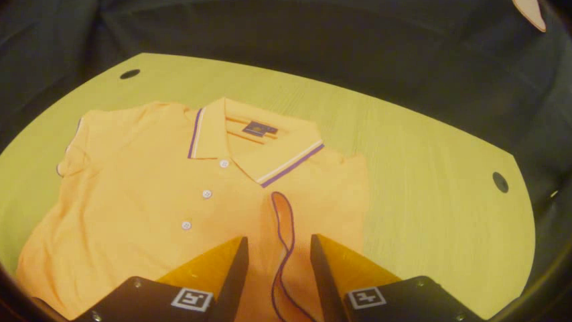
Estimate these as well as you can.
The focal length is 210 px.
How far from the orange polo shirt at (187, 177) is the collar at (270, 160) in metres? 0.095 meters
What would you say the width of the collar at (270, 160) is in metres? 0.150 meters
